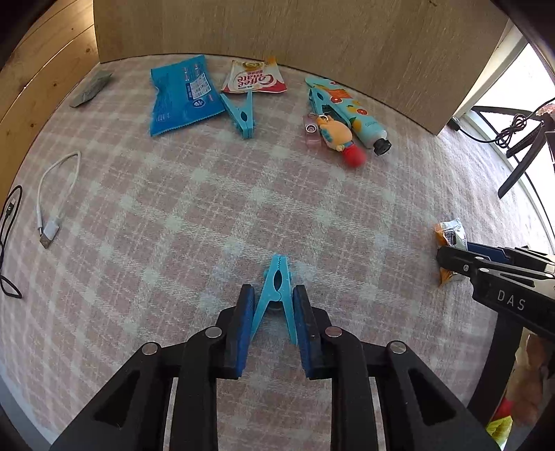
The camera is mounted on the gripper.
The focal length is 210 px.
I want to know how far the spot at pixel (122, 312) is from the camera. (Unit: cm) around 11.2 cm
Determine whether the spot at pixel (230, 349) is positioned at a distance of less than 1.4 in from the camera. no
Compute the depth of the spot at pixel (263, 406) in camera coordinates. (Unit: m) around 0.107 m
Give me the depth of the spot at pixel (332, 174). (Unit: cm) around 15.1 cm
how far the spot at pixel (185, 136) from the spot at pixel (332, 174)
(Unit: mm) around 120 mm
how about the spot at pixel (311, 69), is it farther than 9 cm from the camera yes
